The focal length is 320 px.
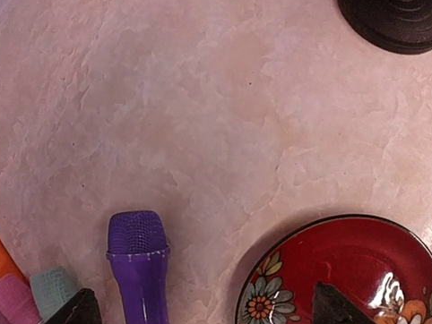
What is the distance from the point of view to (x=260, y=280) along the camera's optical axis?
8.54 inches

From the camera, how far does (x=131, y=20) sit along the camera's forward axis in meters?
0.293

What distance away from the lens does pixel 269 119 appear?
0.246m

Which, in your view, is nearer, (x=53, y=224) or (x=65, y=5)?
(x=53, y=224)

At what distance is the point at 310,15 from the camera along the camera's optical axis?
0.248 m

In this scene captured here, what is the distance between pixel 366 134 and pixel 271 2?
0.143 meters

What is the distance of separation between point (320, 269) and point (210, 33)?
0.714 ft

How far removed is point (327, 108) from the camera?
0.773 feet

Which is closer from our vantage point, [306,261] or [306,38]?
[306,261]

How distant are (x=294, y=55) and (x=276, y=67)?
0.062 ft

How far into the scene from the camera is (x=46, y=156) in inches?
11.72

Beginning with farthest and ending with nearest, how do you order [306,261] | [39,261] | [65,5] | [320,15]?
1. [65,5]
2. [39,261]
3. [320,15]
4. [306,261]

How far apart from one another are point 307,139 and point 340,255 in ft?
0.300

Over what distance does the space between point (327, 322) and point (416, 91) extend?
0.214 meters

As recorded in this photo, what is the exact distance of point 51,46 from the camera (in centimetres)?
31.9

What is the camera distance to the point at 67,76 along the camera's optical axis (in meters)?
0.305

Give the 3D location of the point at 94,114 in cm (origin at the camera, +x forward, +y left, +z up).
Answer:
(28.8, 11.7, 4.5)

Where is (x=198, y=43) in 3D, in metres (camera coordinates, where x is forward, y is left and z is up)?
(0.271, 0.015, 0.106)

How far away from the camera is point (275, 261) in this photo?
8.52 inches

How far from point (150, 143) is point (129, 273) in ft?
0.369

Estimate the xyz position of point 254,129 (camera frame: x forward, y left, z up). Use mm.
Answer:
(248, -30, 26)

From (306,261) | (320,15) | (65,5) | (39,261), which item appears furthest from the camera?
(65,5)

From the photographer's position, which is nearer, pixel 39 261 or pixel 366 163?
pixel 366 163
